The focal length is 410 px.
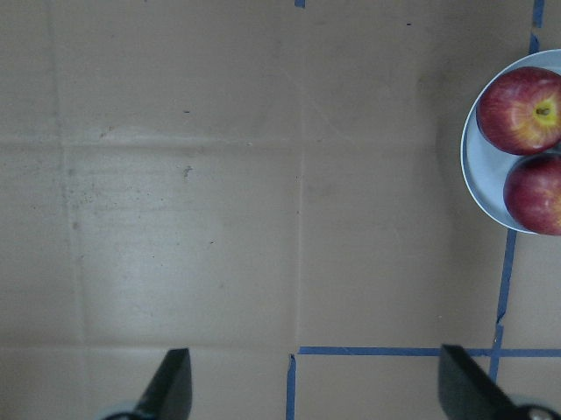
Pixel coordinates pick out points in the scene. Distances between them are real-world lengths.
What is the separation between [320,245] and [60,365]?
33.6 centimetres

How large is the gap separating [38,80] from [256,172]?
0.240 meters

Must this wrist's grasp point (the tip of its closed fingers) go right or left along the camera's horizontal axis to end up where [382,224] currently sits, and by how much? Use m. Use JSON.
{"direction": "right", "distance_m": 0.094}

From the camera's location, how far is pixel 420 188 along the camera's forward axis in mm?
432

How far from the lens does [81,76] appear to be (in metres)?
0.409

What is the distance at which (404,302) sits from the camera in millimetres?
458

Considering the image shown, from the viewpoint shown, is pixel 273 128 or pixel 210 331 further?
pixel 210 331

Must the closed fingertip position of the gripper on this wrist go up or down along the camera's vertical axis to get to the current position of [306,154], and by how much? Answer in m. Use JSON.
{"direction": "up", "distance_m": 0.116}

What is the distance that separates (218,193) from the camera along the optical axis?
0.434m

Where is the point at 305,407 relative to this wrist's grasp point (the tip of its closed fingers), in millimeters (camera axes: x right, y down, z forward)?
(13, 180, 324)

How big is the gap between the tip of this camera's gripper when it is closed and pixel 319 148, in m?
0.292

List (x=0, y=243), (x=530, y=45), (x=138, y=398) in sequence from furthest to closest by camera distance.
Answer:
(x=138, y=398)
(x=0, y=243)
(x=530, y=45)

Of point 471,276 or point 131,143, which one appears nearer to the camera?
point 131,143

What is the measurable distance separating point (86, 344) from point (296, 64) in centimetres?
39.3

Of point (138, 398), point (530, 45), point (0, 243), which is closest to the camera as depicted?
point (530, 45)

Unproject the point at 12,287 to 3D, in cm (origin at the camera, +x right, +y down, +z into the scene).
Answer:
(-30.8, 9.1, 45.5)

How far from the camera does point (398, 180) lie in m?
0.431

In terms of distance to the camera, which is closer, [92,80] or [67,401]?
[92,80]

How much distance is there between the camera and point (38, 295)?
45.6 centimetres

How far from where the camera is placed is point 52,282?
453 millimetres

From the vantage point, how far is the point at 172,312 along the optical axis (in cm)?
46.1

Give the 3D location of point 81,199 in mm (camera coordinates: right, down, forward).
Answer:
(-219, -8, 435)

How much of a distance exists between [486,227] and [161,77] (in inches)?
14.87

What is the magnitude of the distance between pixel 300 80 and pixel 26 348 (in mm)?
436

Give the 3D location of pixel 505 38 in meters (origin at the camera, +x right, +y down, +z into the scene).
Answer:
(0.219, -0.169, 0.402)

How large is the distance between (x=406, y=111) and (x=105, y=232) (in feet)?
1.132

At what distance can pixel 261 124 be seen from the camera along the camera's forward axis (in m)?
0.420
